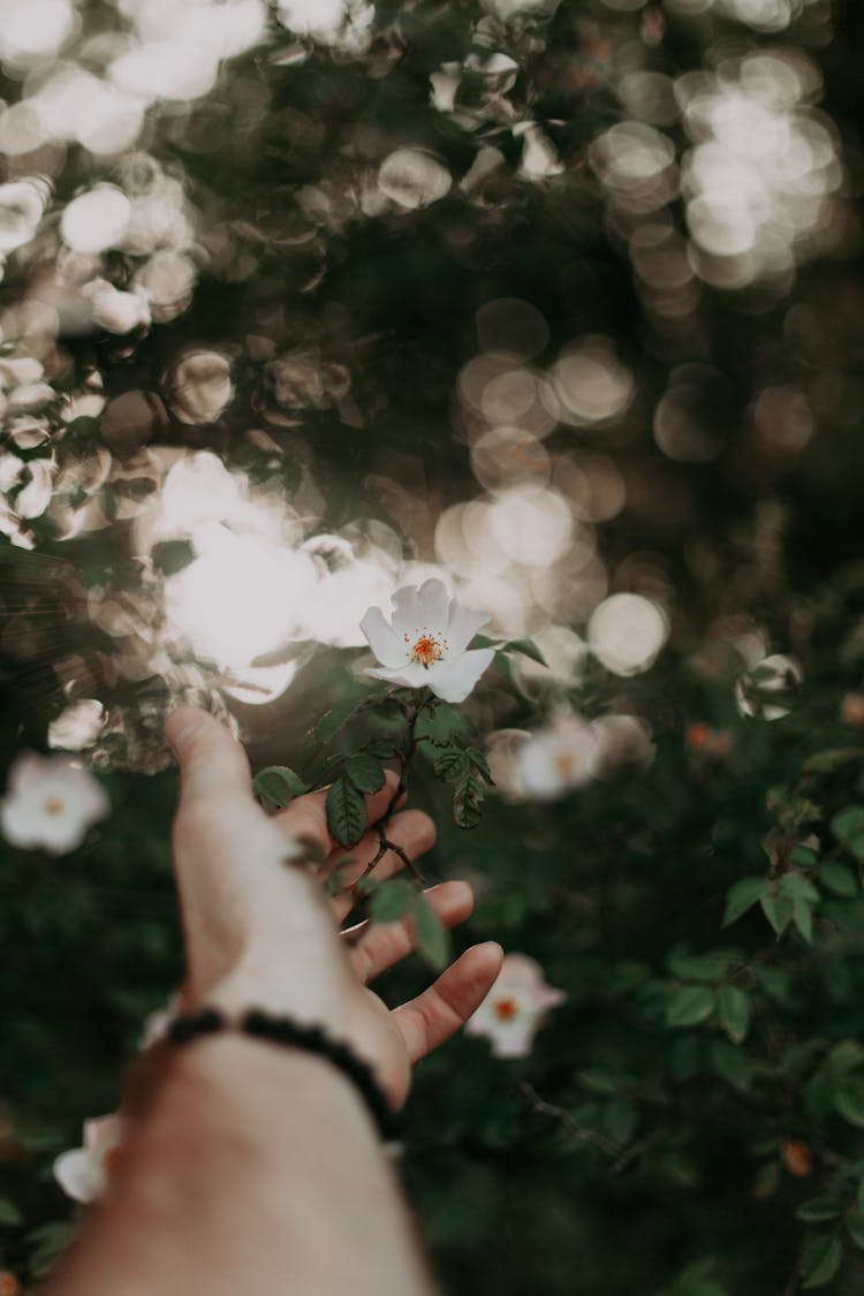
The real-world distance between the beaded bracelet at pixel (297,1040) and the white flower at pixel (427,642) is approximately 155 millimeters.
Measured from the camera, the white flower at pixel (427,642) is 540 millimeters away.
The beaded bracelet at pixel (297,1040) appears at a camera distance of 439 millimeters.
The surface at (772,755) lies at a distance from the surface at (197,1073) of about 358 millimeters.
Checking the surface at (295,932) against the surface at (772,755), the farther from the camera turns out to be the surface at (772,755).
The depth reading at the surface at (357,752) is 524 millimeters.
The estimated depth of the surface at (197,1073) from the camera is 424 millimeters.
